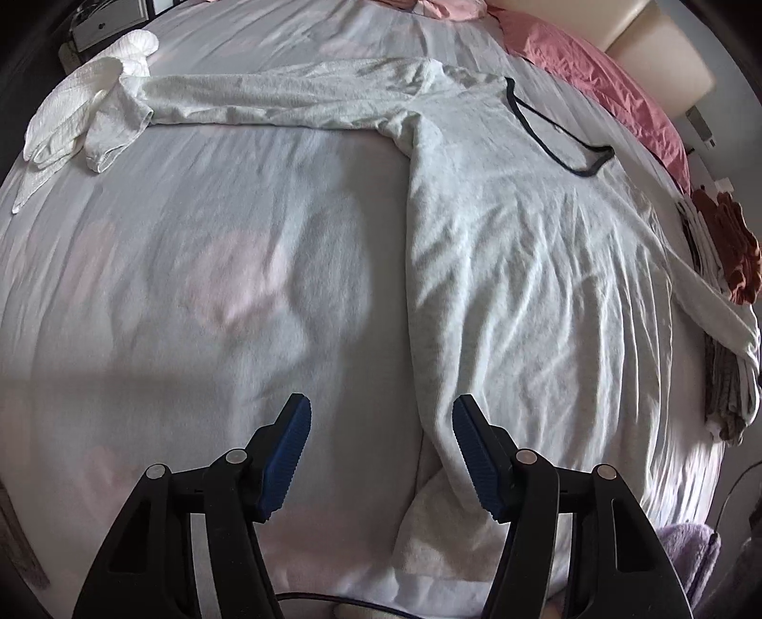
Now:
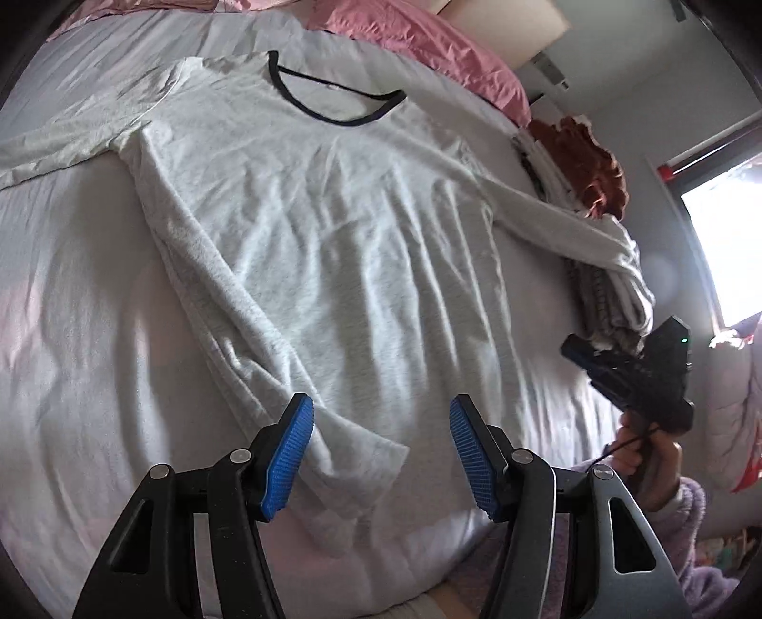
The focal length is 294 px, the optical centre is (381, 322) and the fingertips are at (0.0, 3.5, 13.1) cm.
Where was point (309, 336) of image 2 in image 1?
[560, 371]
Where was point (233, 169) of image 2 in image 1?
[506, 196]
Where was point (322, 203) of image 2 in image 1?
[574, 252]
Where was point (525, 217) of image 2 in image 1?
[690, 293]
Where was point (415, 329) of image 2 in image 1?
[620, 381]
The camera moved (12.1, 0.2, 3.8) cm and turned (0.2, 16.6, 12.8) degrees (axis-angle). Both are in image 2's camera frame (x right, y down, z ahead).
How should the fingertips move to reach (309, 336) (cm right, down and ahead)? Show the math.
Same point in image 1: (560, 371)
Lens distortion: too large to triangulate
Depth by eye ≈ 16.8 cm
Right of the camera = (x − centre x) × depth / focal length = (309 − 381) × 16.8 / 294 = -4.1 cm
Down from the camera = (y − centre y) × depth / focal length = (336 − 322) × 16.8 / 294 = 0.8 cm
Offset = (right, down, depth) − fingertips = (-4.1, 0.8, 16.8) − (0.0, 3.5, 13.1) = (-4.1, -2.7, 3.7) cm
Between the fingers? no
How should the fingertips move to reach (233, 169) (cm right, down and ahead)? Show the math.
Same point in image 1: (506, 196)
Lens distortion: too large to triangulate
Depth by eye ≈ 17.4 cm
Right of the camera ≈ -10.8 cm
Down from the camera ≈ -11.2 cm
Offset = (right, down, depth) − fingertips = (-10.8, -11.2, 17.4) − (0.0, 3.5, 13.1) = (-10.8, -14.7, 4.3) cm
Between the fingers? no
